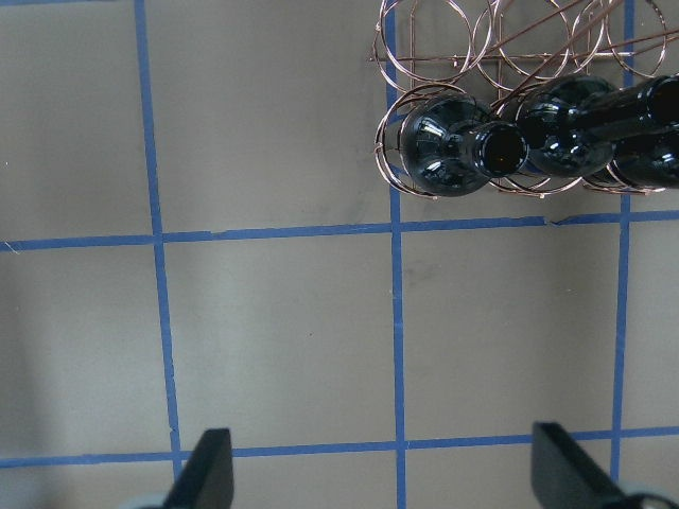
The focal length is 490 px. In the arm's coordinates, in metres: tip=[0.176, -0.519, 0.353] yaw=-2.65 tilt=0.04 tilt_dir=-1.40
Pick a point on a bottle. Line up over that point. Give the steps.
Bottle: at (571, 119)
Going straight down, the gripper lands at: (350, 285)
Error right in the picture ≈ 0.143 m
Error up in the picture ≈ 0.132 m
Picture right, in the arm's axes = (cos(yaw), sin(yaw)) = (cos(-2.65), sin(-2.65)) = (-0.882, -0.472)
Picture up, in the arm's axes = (-sin(yaw), cos(yaw)) = (0.472, -0.882)
Move = error right × picture right + error up × picture up = 0.143 × (-0.882, -0.472) + 0.132 × (0.472, -0.882) = (-0.064, -0.184) m
Target = tip + move = (0.176, -0.519) + (-0.064, -0.184) = (0.112, -0.703) m
Length of the move = √((-0.064)² + (-0.184)²) = 0.195 m
Already lined up (within 0.02 m)? 0.195 ≥ 0.02, so no
